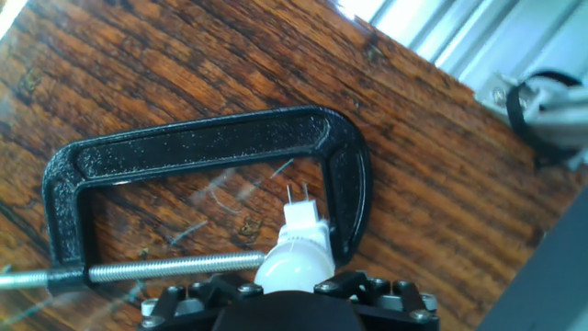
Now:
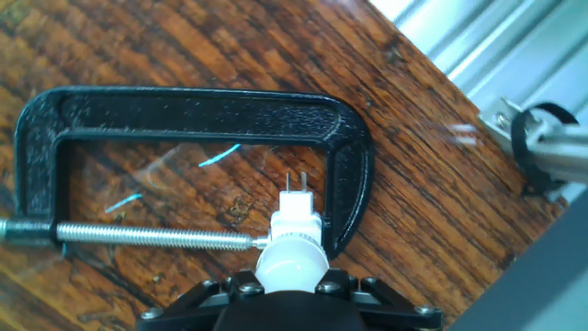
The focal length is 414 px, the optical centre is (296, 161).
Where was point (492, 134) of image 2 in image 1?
[491, 112]
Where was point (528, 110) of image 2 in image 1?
[525, 82]
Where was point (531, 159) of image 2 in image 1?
[532, 132]
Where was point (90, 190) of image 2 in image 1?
[115, 232]
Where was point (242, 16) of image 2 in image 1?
[222, 45]
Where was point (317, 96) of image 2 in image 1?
[302, 107]
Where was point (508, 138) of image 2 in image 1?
[505, 114]
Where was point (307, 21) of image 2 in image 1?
[284, 38]
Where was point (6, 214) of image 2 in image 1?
[47, 266]
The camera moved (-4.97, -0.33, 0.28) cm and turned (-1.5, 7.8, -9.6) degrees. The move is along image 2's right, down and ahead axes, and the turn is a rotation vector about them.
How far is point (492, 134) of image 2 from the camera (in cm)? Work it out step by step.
Match in image 1: (491, 112)
Lens distortion: small
Corrected for the turn = (491, 112) rotated by (1.5, -7.8, 9.6) degrees = (432, 131)
Parallax in x = 432 − 492 = -60 px
Pixels from centre = 432 − 296 = 136 px
Depth = (focal length × move right − pixels from centre × move ahead) / parallax = (414 × (-4.97) − 136 × 0.28) / (-60) = (-2057.58 − 38.08) / (-60) = -2095.66 / (-60) = 34.9 cm
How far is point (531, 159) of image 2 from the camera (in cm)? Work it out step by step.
Match in image 1: (532, 132)
Lens distortion: small
Corrected for the turn = (532, 132) rotated by (1.5, -7.8, 9.6) degrees = (465, 156)
Parallax in x = 465 − 531 = -66 px
Pixels from centre = 465 − 296 = 169 px
Depth = (focal length × move right − pixels from centre × move ahead) / parallax = (414 × (-4.97) − 169 × 0.28) / (-66) = (-2057.58 − 47.32) / (-66) = -2104.9 / (-66) = 31.9 cm
